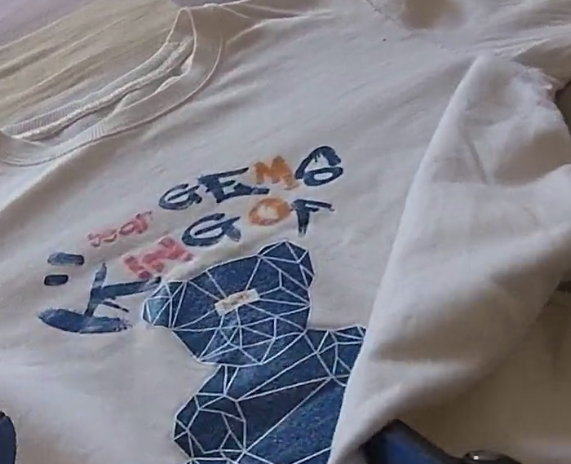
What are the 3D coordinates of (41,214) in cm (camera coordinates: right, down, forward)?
(-12.0, -1.0, 28.3)

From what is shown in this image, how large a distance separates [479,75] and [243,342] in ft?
0.614

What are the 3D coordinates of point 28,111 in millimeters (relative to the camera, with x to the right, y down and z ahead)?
(-162, -80, 359)

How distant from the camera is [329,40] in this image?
359 mm

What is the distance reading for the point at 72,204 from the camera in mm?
286

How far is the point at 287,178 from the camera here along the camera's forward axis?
0.915ft

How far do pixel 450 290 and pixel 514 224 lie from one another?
44 millimetres

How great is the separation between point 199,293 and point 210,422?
60 mm

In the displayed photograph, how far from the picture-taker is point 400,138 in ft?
0.935

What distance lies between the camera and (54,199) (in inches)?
11.43

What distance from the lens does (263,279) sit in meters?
0.240

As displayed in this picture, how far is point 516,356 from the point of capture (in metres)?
0.171

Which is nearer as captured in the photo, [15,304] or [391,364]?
[391,364]

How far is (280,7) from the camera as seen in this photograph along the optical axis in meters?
0.390

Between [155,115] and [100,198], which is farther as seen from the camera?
[155,115]

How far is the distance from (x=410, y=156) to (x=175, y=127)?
125mm

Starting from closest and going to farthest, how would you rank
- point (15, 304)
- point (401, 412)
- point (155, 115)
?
point (401, 412) < point (15, 304) < point (155, 115)

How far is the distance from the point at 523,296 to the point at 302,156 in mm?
143

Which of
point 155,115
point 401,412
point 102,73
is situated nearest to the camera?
point 401,412

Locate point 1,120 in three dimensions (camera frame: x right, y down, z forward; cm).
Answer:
(-18.1, -7.5, 35.8)

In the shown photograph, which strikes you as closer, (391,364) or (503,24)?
(391,364)

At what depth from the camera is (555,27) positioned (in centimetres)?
34.4

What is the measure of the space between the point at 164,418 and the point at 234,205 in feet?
0.352
